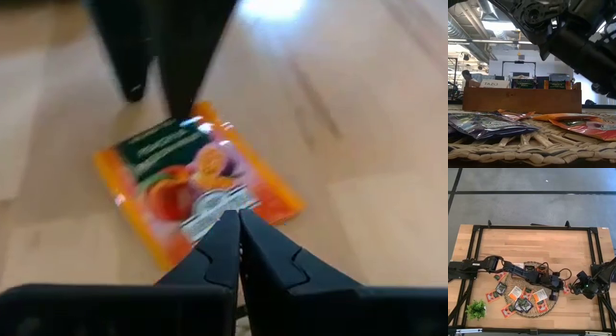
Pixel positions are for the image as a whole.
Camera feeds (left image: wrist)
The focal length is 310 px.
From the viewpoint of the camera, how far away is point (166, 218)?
132mm

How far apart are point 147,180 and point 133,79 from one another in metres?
0.062

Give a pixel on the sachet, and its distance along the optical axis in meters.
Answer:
(193,182), 0.141 meters

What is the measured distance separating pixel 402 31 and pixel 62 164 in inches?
8.75

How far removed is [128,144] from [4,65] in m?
0.113

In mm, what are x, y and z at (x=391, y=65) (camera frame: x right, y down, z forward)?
(99, -61, 189)

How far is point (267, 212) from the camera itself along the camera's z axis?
5.27 inches

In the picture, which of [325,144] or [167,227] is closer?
[167,227]

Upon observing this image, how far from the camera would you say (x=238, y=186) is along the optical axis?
14.0cm

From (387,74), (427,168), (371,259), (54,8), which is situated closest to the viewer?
(371,259)

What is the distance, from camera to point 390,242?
128 mm

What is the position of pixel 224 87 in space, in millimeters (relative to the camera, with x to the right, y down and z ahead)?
(0, -46, 179)

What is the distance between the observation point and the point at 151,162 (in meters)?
0.147

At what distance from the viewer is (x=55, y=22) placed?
217mm

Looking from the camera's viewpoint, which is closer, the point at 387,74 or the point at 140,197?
the point at 140,197

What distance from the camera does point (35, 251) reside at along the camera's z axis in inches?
4.93

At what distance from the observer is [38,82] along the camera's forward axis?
0.183m
